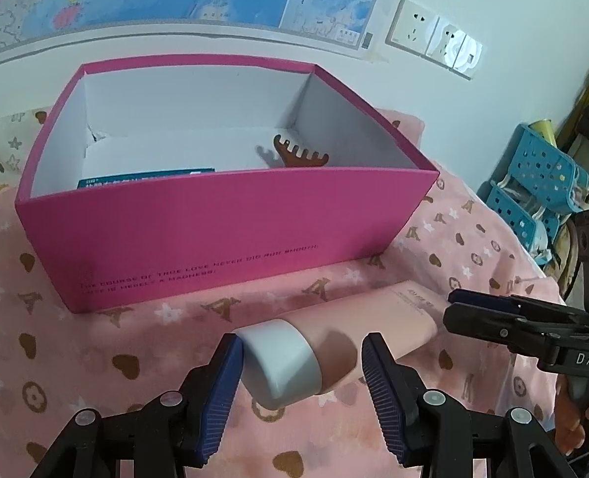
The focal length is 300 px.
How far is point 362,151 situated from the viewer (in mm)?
299

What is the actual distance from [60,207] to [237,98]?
0.935 feet

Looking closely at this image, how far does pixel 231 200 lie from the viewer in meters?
0.159

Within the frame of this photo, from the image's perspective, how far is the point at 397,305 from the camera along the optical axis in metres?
0.158

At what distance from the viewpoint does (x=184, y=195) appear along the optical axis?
0.144 m

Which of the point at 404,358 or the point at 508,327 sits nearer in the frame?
the point at 508,327

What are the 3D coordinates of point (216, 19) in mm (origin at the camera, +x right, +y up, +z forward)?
(-96, 269, 292)

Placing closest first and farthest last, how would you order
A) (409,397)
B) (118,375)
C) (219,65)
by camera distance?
(409,397) < (118,375) < (219,65)

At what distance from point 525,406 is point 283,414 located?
9.03 inches

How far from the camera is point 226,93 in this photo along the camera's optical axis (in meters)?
0.334

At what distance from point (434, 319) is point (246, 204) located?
0.129 metres

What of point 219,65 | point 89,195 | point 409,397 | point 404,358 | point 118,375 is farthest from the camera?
point 219,65

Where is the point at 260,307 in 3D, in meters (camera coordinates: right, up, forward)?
(-0.025, -0.049, 0.216)

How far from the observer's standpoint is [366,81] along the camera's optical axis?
1.426 feet

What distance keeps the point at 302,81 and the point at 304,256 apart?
25.1 centimetres

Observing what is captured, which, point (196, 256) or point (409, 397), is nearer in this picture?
point (409, 397)

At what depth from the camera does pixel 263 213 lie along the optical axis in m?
0.178

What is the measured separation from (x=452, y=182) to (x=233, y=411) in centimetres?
46.1

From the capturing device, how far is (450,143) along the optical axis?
0.611 metres

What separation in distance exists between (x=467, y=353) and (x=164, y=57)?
0.415m

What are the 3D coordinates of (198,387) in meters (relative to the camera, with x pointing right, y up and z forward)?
(-0.029, -0.043, 0.079)

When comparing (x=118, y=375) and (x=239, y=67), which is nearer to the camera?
(x=118, y=375)

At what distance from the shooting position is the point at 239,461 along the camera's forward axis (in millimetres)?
136
